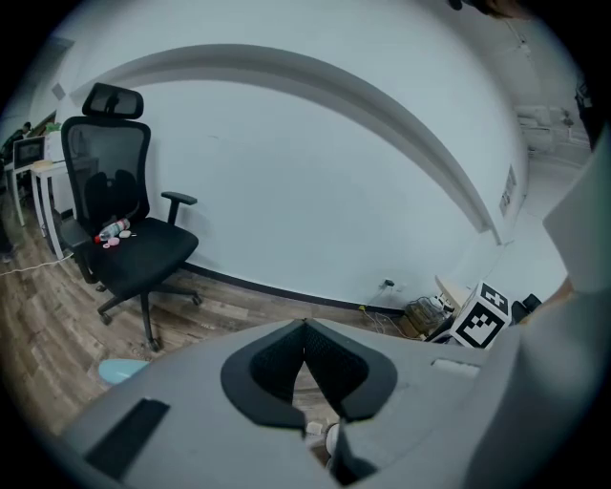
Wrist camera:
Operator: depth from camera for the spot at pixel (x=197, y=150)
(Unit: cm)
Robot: Approximately 64 centimeters.
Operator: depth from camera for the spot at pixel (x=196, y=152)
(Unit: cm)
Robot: Approximately 64 centimeters.
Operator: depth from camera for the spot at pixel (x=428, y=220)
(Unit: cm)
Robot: Approximately 96 centimeters.
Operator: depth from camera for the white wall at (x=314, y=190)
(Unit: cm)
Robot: Approximately 81 centimeters.
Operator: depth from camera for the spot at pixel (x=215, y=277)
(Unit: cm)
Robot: Approximately 102 centimeters.
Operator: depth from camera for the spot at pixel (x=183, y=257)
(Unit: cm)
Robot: Approximately 58 centimeters.
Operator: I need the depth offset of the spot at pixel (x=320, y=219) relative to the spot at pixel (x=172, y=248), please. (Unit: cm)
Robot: Approximately 34 centimeters.
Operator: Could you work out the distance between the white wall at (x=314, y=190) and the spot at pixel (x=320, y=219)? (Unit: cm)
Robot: Approximately 18 centimeters.
